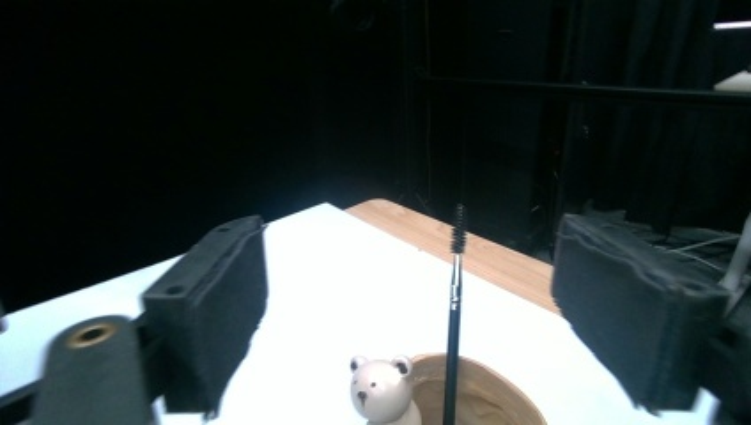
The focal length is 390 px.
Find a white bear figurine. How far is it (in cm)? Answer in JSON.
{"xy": [381, 386], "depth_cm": 16.0}
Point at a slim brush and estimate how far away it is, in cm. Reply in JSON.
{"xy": [454, 372], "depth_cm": 18.2}
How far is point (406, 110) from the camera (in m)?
1.254
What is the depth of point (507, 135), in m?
1.440
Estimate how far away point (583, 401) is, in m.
0.262
